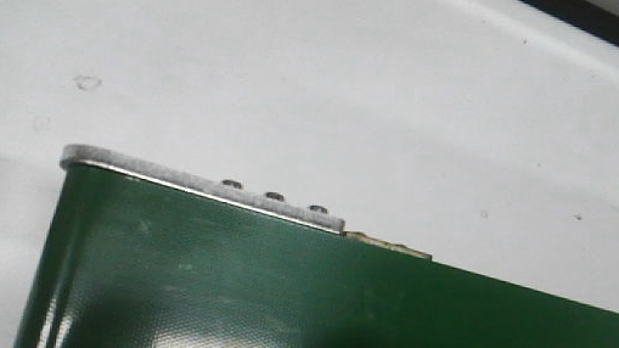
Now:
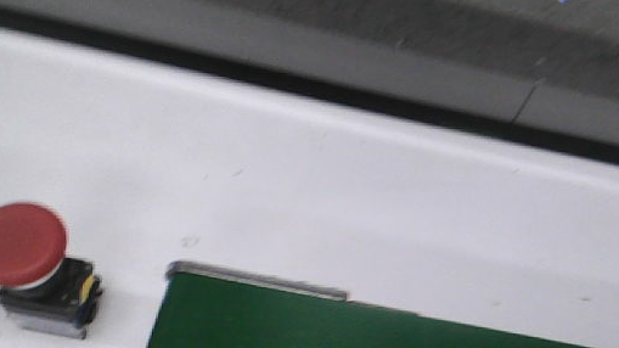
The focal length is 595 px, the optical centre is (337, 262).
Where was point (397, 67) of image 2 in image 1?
out of view
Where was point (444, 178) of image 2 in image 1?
[442, 38]
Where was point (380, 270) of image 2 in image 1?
[352, 158]
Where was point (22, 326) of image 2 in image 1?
out of view
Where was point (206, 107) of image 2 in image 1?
out of view
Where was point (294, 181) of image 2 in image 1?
[246, 11]
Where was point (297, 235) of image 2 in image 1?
[247, 94]
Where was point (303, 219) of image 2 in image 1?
[256, 72]
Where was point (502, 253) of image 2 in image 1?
[497, 151]
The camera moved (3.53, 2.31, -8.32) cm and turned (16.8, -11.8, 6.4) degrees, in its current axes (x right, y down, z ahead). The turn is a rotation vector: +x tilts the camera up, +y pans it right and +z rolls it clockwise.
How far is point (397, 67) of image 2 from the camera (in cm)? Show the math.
Match in image 1: out of view, so can't triangulate
Depth ≈ 36.1 cm
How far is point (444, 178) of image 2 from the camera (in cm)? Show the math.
Match in image 1: (442, 38)
Lens distortion: small
Corrected for the turn = (442, 38) rotated by (-16.8, 11.8, -6.4) degrees = (547, 199)
Shift in x = 547 - 444 = 103 px
Pixels from centre = 547 - 337 = 210 px
Depth = (focal length * move right - pixels from centre * move ahead) / shift = (595 * 3.53 - 210 * (-8.32)) / 103 = (2100.35 - (-1747.2)) / 103 = 3847.55 / 103 = 37.4 cm
